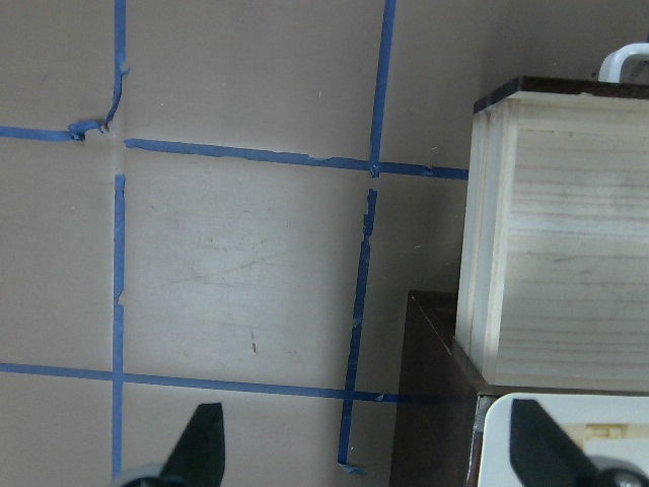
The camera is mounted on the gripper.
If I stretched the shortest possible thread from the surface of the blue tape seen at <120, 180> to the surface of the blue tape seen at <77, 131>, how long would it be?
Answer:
4.0 cm
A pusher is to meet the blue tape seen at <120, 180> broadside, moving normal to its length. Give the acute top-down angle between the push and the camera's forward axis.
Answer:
85 degrees
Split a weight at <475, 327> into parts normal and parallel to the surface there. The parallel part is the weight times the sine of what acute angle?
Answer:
82 degrees
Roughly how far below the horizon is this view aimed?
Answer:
79 degrees
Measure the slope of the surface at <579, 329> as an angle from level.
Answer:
5 degrees
